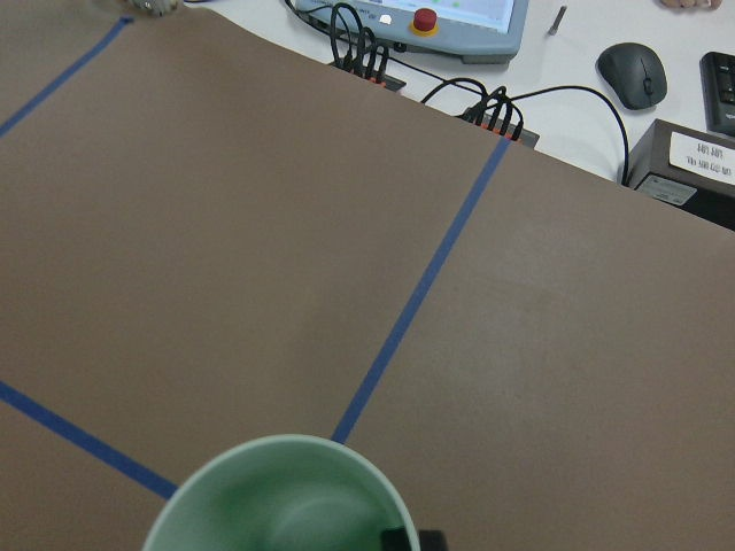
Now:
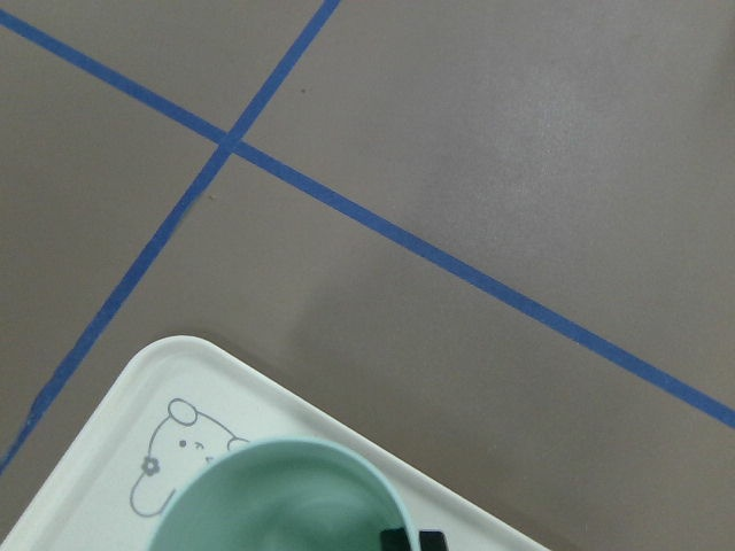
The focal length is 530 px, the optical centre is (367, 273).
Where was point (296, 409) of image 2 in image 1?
out of view
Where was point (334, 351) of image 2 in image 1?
out of view
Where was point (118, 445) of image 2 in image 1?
out of view
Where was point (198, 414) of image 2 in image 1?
out of view
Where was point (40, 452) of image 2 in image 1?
out of view
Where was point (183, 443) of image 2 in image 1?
out of view
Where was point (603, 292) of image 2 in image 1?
out of view
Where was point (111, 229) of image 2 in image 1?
out of view
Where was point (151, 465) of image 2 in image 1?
out of view
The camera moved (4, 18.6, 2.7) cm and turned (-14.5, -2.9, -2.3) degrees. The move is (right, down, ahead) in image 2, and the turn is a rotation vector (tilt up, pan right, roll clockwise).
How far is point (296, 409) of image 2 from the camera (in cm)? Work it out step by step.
Same point in image 1: out of view, so can't triangulate
Depth ≈ 29.6 cm
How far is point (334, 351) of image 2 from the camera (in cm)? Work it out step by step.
Same point in image 1: out of view, so can't triangulate
Depth ≈ 30.8 cm
